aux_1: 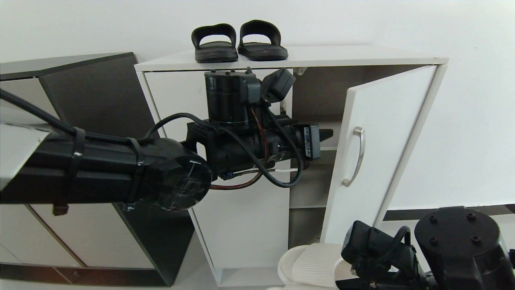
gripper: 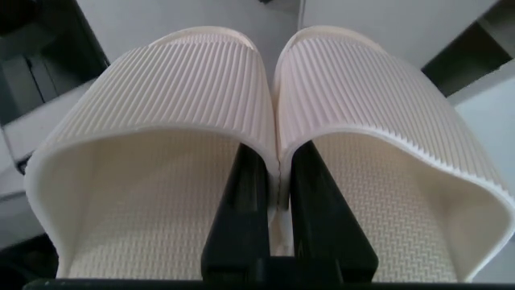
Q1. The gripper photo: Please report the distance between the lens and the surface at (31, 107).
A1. I'd say 0.366 meters.

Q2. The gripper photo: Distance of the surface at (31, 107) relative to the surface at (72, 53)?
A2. They're about 0.094 meters apart.

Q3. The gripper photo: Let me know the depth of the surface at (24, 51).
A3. It's 0.373 meters away.

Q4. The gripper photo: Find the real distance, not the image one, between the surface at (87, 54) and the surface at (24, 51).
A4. I'd say 0.085 meters.

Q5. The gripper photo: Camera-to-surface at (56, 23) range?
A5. Close to 0.379 meters.

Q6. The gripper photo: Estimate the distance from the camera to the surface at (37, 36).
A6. Roughly 0.375 meters from the viewpoint.

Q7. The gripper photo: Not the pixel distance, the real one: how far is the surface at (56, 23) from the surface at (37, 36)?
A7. Roughly 0.031 meters in a straight line.

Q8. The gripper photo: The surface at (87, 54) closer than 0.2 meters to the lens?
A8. no

